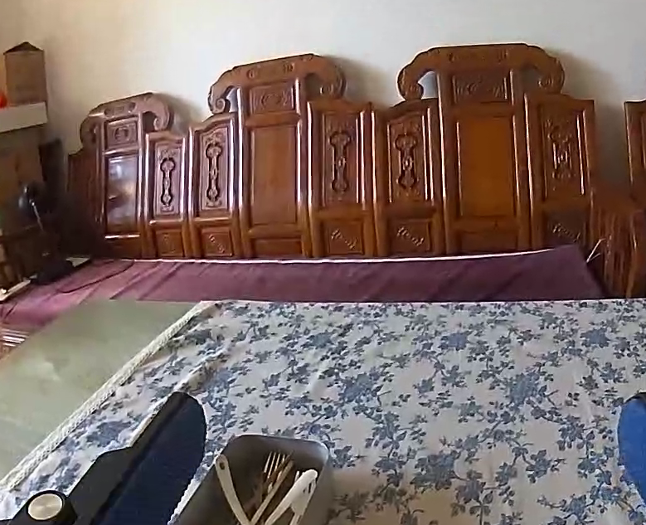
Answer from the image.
Relative to the camera, the blue-flowered cloth at (498, 404) sits at a depth of 2.0ft.
From the viewpoint, pixel (525, 76) is farther than pixel (230, 380) by approximately 2.0ft.
Of pixel (75, 149) and pixel (318, 89), the one sitting further away is pixel (75, 149).
Seen from the camera, pixel (364, 464) lies at a depth of 1.8ft.
The camera sees pixel (48, 65) at a depth of 6.8ft.
Pixel (217, 237) has a depth from the camera of 6.0ft.
